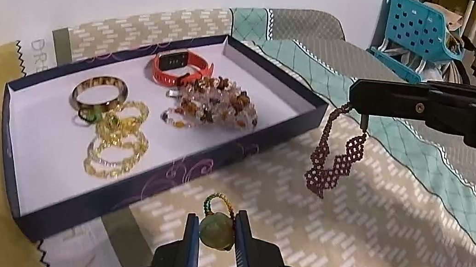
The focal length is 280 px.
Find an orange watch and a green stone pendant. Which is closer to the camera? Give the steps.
Orange watch: pixel (168, 61), depth ~ 32.9 cm
Green stone pendant: pixel (217, 227), depth ~ 12.1 cm
Comparison: 12.1 < 32.9
Closer to the camera: green stone pendant
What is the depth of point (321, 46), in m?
0.478
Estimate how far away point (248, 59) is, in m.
0.359
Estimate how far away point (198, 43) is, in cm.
35.8
